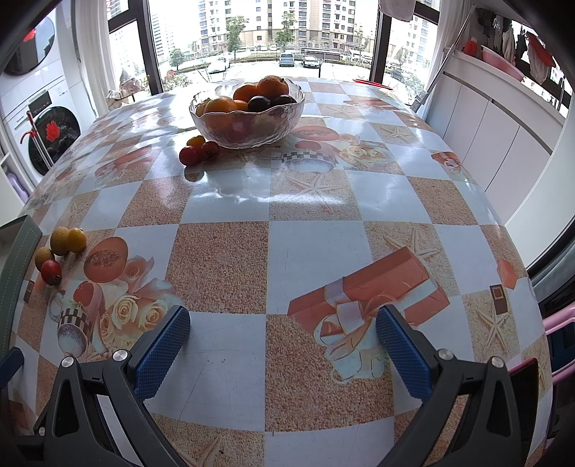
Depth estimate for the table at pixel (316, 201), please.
16.2 cm.
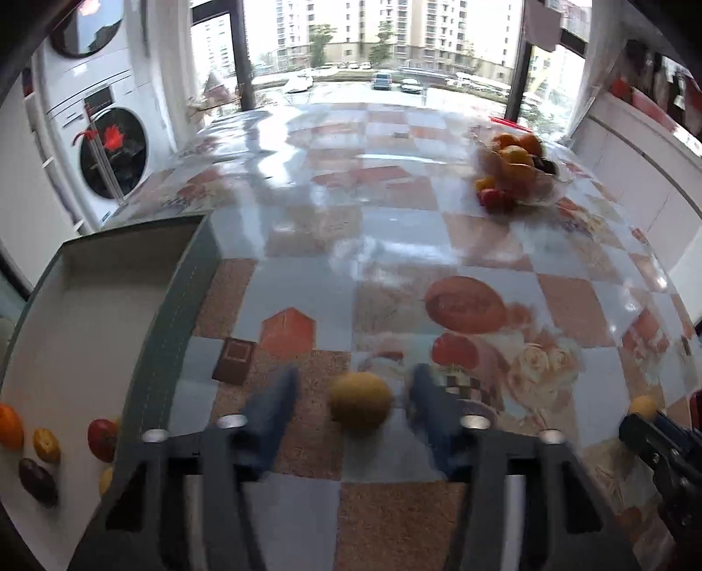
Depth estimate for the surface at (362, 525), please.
8.4 cm.
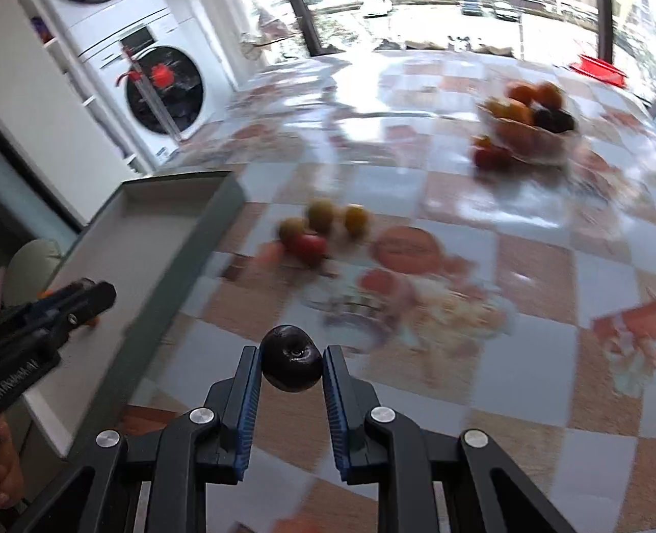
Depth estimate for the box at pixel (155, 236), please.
30.4 cm.
